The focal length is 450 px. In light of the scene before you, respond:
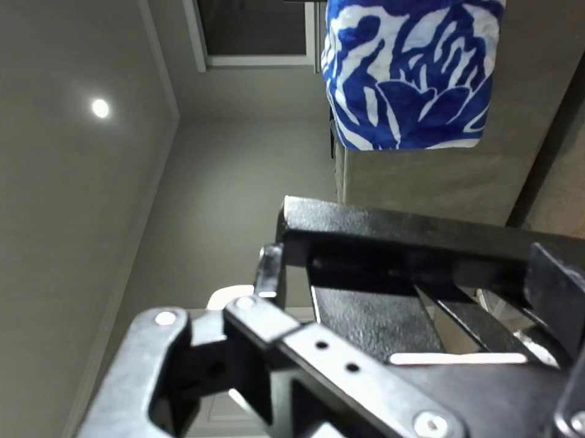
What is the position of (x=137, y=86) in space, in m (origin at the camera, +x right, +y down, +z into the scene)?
(-1.309, -1.127, 3.912)

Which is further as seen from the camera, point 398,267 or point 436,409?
point 398,267

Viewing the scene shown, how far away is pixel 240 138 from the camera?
15.163 ft

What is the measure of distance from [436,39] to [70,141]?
102.36 inches

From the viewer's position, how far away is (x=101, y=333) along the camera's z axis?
3302mm

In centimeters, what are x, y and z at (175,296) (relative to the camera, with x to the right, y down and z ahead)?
(-88.8, 59.6, 350.2)

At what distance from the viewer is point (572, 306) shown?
126 mm

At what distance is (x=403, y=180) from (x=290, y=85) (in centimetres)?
328.5

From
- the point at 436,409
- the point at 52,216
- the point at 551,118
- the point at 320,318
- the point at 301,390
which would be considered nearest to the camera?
the point at 436,409

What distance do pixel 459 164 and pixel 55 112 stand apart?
2.420 m

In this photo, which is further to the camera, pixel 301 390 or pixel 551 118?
pixel 551 118

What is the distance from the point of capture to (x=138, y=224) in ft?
12.843

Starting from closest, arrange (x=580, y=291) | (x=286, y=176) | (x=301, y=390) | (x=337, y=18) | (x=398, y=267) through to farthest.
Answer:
(x=301, y=390), (x=580, y=291), (x=398, y=267), (x=337, y=18), (x=286, y=176)

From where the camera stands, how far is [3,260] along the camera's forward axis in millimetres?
2382

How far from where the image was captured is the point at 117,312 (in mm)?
3464

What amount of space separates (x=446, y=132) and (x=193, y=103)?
153.12 inches

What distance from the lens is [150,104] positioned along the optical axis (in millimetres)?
4179

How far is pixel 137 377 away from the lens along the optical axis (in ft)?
0.295

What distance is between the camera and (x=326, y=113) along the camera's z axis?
4.649 meters

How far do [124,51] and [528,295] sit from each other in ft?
13.128

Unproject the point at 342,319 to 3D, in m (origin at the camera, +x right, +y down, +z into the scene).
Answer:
(0.021, 0.041, 0.183)

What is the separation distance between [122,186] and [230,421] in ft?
6.496

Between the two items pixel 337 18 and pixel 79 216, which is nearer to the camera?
pixel 337 18
